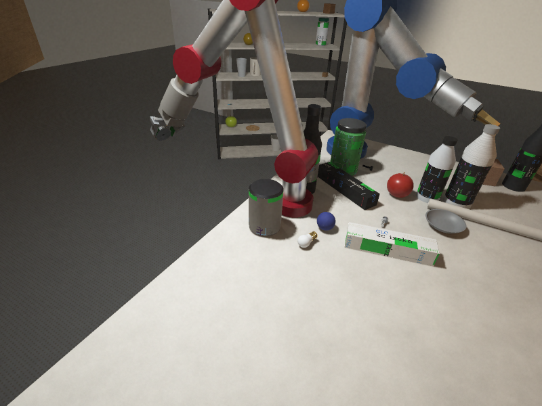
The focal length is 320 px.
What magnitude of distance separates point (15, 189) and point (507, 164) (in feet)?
10.939

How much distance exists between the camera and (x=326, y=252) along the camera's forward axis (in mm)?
670

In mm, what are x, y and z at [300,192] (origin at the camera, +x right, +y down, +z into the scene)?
(70, -25, 746)

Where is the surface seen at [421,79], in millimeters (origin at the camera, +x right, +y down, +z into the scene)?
(393, -324, 826)

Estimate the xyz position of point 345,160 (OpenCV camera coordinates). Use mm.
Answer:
(212, -122, 893)

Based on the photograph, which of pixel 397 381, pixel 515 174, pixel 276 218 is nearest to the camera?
pixel 397 381

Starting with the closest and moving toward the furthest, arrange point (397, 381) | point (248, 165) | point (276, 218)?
point (397, 381) → point (276, 218) → point (248, 165)

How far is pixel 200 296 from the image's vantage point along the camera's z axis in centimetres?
56.7

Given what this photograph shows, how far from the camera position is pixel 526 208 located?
83.7 centimetres

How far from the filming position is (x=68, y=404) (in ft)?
1.372

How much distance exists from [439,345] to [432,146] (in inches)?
95.75

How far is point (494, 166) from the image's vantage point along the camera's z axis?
897 millimetres

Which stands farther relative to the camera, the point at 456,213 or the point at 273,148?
the point at 273,148

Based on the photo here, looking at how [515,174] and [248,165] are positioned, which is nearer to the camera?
[515,174]

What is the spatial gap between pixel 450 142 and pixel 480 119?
0.141 metres

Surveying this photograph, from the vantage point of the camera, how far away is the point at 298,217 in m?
0.765

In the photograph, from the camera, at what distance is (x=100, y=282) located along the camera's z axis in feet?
4.362

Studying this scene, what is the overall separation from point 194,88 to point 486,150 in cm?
69.8

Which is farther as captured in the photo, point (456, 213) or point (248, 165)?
point (248, 165)

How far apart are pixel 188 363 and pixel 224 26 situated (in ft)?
1.980

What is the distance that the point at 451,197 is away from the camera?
820mm

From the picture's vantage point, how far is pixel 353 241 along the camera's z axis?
0.670 meters

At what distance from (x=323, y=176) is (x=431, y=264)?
37.2cm
